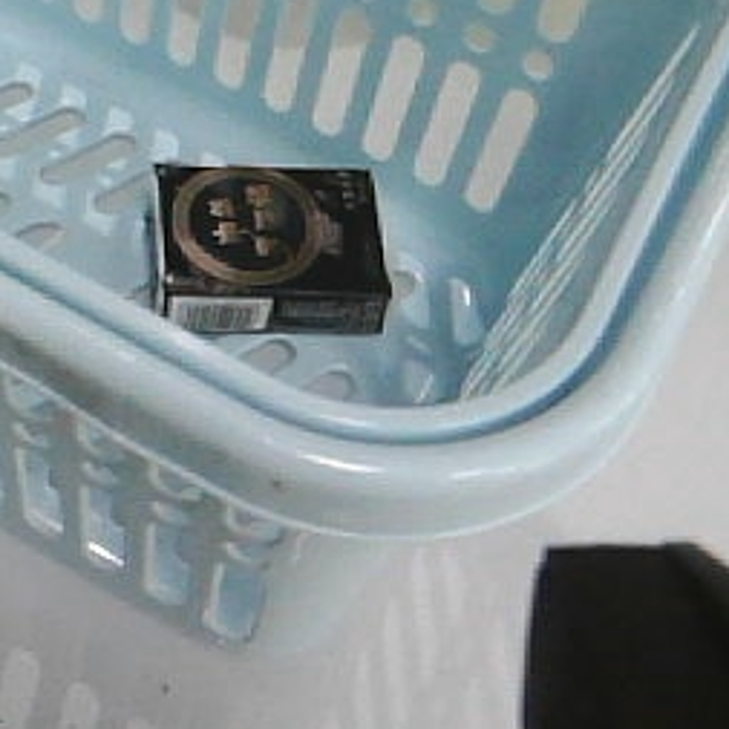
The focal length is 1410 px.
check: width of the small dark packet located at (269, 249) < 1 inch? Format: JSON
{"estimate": false}
